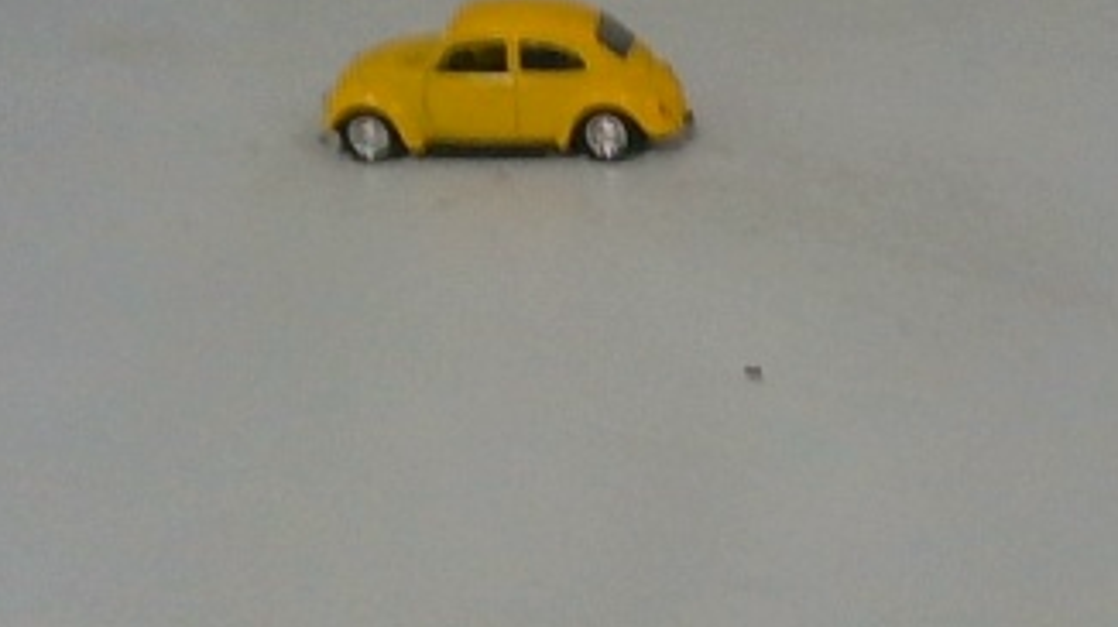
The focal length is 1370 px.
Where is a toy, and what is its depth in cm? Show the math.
Pixel: (529, 70)
Opposite edges: (340, 81), (676, 77)
Size in pixels = sqrt((676 - 340)**2 + (81 - 77)**2) = 336 px
True size ~ 11.9 cm
Depth = focal length * true size / size in pixels = 1370 * 11.9 / 336 = 48.5 cm
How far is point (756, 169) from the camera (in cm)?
48.9
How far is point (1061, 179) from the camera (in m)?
0.48
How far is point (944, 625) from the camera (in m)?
0.30
